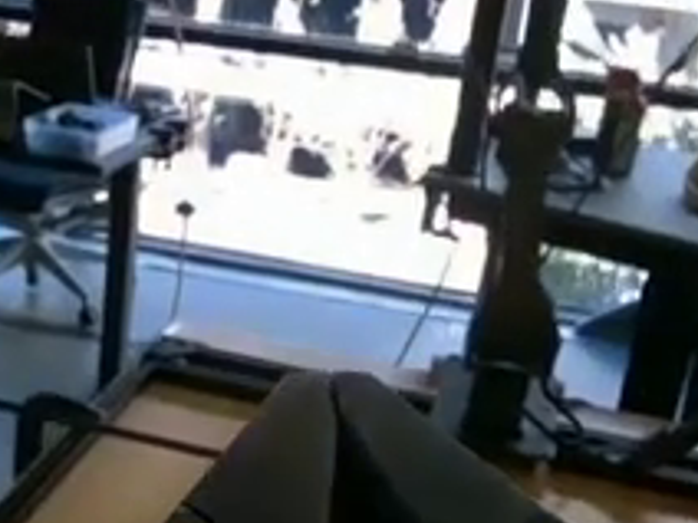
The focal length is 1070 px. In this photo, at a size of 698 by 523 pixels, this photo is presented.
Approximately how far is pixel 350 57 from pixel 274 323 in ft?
3.162

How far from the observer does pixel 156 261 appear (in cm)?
369.5

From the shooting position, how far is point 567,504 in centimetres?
104.2

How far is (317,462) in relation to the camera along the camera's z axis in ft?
0.273

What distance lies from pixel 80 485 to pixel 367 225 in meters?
2.884

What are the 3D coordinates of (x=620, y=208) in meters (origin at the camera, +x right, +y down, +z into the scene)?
(0.365, -0.073, 1.514)

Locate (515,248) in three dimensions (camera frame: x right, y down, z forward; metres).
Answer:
(0.162, -0.014, 1.096)

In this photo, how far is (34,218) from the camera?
3.376 m

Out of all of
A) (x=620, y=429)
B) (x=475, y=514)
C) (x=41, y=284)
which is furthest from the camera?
(x=41, y=284)

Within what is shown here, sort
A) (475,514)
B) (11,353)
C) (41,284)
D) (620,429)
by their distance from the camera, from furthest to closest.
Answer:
(41,284)
(11,353)
(620,429)
(475,514)

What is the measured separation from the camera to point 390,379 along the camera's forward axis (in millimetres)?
1232

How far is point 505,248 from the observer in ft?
3.599

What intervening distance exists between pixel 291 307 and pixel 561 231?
210.8cm

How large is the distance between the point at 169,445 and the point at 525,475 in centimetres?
34.9

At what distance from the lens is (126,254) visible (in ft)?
9.145

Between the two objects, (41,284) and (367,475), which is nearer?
(367,475)

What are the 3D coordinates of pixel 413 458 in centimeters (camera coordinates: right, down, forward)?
(0.5, 1.5, 8.5)

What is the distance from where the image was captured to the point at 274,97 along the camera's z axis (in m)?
3.698

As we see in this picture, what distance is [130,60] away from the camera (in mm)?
2989

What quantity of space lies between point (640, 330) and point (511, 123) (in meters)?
0.437

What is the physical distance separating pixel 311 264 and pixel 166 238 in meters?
0.542

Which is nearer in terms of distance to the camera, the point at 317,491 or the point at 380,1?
the point at 317,491
